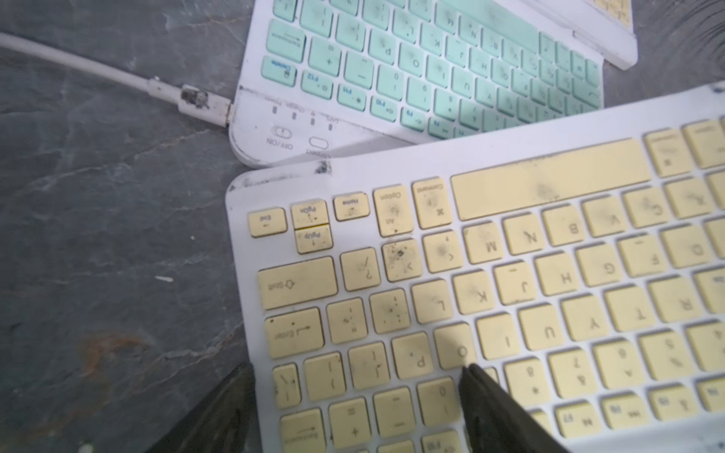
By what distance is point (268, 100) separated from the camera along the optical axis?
0.346 feet

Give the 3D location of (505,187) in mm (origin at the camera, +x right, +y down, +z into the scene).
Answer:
(57, -15, 99)

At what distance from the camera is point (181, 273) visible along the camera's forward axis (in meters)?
0.093

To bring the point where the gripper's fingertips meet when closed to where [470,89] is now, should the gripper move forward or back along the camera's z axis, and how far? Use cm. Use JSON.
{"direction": "forward", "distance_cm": 4.9}

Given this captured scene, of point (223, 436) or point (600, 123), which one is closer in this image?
point (223, 436)

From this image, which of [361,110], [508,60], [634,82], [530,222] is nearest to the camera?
[530,222]

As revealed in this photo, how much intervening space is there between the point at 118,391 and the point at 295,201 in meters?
0.083

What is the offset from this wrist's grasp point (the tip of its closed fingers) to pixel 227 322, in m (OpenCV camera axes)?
(-0.051, -0.017, 0.001)

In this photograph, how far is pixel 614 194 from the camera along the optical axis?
0.098m

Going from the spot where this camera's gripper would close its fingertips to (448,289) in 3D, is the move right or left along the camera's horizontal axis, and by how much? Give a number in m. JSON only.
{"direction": "right", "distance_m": 0.033}

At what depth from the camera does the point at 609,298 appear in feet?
0.307

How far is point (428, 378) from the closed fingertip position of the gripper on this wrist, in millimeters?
25

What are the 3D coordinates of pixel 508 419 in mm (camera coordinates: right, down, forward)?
(39, 47, 66)

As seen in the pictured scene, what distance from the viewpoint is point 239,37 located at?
0.108 meters

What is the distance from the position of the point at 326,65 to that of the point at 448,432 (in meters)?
0.148

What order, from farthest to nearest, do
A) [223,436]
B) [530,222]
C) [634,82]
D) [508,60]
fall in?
1. [634,82]
2. [508,60]
3. [530,222]
4. [223,436]

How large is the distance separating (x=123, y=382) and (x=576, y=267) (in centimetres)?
16.5

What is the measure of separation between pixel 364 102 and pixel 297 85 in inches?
1.23

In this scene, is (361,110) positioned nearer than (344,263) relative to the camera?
No

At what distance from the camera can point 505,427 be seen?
0.218 ft

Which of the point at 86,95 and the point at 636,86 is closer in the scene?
the point at 86,95

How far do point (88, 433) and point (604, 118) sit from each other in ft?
0.703

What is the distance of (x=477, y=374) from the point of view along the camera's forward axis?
0.085 m

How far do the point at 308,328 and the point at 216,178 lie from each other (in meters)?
0.066

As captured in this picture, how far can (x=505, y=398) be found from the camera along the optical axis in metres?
0.074

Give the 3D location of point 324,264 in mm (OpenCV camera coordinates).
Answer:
(-13, 12, 93)

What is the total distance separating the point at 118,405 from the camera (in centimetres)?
8.3
